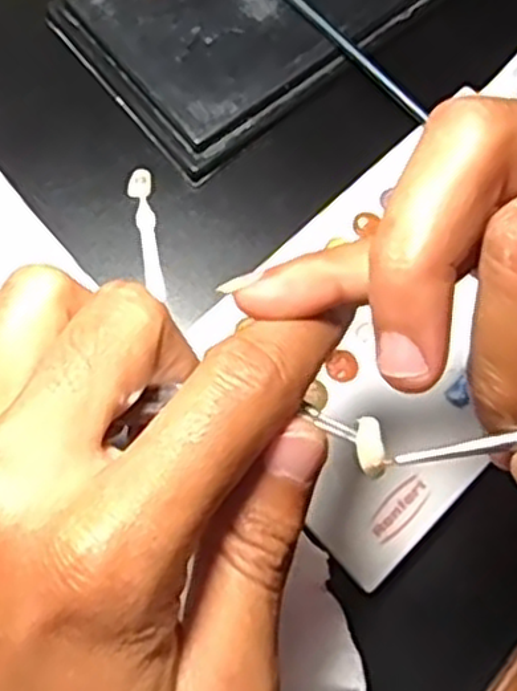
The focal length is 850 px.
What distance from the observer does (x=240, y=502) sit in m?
0.185

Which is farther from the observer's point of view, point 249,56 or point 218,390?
point 249,56

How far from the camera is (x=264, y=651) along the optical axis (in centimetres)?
18.1

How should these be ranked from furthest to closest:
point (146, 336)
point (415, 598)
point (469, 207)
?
point (415, 598)
point (146, 336)
point (469, 207)

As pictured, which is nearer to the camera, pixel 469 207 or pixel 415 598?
pixel 469 207

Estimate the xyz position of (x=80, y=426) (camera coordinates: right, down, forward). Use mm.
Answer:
(-36, 15, 177)

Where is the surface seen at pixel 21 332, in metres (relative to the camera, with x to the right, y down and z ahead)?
(-0.053, -0.003, 0.190)

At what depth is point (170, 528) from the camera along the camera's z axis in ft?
0.537

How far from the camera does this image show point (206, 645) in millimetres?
179

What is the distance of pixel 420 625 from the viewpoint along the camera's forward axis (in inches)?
11.07

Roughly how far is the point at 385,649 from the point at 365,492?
0.047 meters

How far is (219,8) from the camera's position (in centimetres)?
30.9

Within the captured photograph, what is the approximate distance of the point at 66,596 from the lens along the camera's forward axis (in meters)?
0.159

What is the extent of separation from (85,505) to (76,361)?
3.2 cm

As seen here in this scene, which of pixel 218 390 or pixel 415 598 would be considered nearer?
pixel 218 390

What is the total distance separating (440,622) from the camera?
28.2 cm

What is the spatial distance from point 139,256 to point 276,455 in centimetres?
12.7

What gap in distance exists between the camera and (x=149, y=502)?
16.3 centimetres

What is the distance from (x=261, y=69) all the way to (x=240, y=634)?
200 millimetres

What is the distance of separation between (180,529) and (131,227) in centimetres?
15.2

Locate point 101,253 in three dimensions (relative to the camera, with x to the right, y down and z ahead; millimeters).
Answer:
(-54, -32, 291)

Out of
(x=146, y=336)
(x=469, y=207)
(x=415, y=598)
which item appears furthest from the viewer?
(x=415, y=598)

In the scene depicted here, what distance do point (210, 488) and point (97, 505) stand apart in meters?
0.021
